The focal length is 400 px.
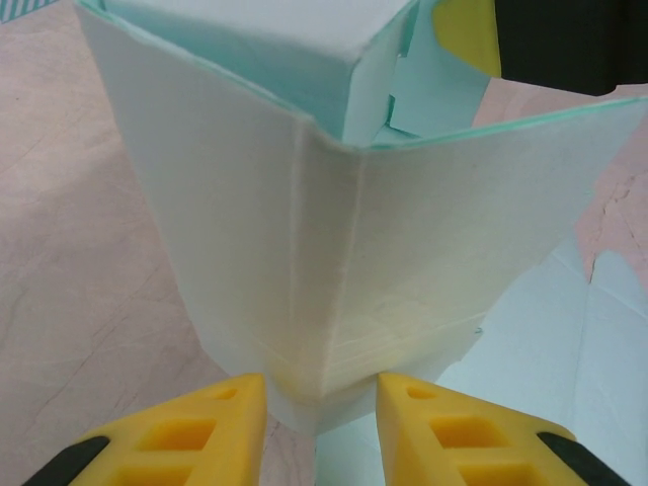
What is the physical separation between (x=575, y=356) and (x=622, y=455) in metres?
0.054

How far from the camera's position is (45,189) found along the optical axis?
0.278 meters

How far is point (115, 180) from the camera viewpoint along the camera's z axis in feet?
0.937

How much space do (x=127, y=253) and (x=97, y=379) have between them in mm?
79

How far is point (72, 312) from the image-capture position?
0.235 m

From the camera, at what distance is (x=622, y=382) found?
237mm

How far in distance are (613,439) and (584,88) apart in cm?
19.9

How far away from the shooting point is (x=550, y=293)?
0.264m

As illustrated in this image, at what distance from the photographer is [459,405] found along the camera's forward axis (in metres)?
0.073

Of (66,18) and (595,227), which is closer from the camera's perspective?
(595,227)

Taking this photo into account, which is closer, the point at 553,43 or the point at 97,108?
the point at 553,43

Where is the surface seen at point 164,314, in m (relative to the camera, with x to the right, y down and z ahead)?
(-0.093, 0.042, 0.238)

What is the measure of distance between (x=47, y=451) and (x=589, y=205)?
0.386 m

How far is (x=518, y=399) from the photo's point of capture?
0.227 m

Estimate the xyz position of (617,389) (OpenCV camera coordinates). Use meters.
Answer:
(0.178, 0.087, 0.235)

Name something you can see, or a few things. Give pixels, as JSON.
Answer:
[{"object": "box", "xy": [334, 253]}]

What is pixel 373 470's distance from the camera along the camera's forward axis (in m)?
0.202
